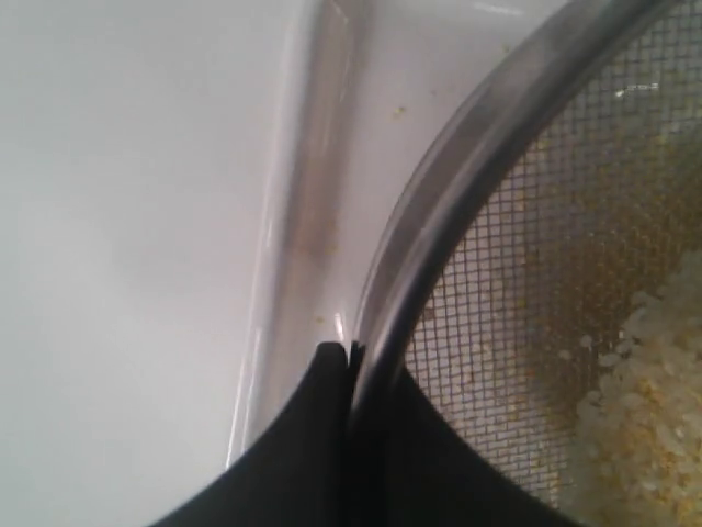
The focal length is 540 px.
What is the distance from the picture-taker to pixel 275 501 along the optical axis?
63 mm

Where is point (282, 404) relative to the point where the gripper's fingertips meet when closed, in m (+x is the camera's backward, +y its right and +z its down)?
(-0.046, -0.022, 0.019)

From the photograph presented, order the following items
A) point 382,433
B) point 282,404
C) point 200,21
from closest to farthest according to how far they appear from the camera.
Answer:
point 382,433, point 200,21, point 282,404

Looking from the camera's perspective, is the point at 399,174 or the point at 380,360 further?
the point at 399,174

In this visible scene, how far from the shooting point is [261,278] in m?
0.157

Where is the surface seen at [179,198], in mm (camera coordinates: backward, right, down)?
(-152, -47, -11)

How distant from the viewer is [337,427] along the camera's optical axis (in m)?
0.083

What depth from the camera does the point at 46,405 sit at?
158 millimetres

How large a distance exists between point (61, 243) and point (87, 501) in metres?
0.080

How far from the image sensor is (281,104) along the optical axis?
14.9cm

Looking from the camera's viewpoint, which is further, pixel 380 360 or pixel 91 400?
pixel 91 400

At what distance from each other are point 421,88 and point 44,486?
16.2 cm

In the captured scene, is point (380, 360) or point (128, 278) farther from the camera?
point (128, 278)

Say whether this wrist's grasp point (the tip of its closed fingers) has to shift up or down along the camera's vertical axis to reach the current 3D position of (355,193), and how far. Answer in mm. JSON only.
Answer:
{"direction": "up", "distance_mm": 45}

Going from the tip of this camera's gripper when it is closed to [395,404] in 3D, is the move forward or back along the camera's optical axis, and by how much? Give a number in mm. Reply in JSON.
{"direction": "back", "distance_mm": 31}

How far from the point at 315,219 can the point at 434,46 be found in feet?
0.193

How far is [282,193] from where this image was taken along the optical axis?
0.153 metres

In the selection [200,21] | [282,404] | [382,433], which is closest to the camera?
[382,433]

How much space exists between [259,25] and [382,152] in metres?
0.047

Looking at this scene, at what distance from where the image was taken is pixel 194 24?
144 millimetres

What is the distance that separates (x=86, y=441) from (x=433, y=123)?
5.47 inches

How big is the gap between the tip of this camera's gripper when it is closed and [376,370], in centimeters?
3.5

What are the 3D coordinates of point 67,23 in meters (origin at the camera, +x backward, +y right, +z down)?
(-0.140, -0.072, -0.055)

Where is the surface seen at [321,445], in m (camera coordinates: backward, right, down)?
(-0.077, -0.004, 0.029)

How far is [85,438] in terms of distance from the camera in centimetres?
16.2

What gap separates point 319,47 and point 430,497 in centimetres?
11.9

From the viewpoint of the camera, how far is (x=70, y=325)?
0.155 meters
